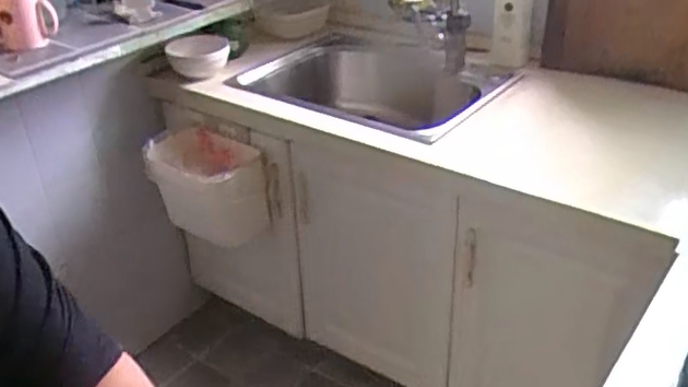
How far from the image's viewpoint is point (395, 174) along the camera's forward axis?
1.35m

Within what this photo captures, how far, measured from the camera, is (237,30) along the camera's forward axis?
1.71 metres

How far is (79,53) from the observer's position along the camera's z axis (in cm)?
120.2

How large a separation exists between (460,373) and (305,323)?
460 millimetres

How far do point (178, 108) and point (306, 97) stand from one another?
30.6 cm

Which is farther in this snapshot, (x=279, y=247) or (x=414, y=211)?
(x=279, y=247)

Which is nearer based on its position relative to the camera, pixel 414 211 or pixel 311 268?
pixel 414 211

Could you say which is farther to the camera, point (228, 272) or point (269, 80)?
point (228, 272)

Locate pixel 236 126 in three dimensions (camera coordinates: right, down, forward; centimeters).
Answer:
(-24.2, -15.1, 152.2)

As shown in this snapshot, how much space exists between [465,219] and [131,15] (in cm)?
80.1

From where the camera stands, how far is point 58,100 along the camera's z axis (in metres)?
1.45

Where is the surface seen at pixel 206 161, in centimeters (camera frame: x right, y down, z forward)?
(-33.2, -7.8, 164.4)

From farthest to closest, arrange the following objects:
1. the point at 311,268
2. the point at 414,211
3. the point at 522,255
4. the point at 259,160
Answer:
the point at 311,268
the point at 259,160
the point at 414,211
the point at 522,255

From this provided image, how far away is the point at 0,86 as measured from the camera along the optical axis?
45.25 inches

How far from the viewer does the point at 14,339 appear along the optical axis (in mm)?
342

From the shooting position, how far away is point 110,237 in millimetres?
1683

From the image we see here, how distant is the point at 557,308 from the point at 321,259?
622 mm

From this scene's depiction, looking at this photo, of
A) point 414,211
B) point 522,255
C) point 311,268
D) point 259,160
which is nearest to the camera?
point 522,255

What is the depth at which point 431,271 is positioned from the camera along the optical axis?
147.5cm

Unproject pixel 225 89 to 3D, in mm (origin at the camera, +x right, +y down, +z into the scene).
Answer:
(-264, -232, 1504)

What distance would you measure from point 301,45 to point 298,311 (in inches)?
28.01

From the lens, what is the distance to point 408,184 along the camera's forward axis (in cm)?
134.6

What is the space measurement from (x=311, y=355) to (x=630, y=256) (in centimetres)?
96.8
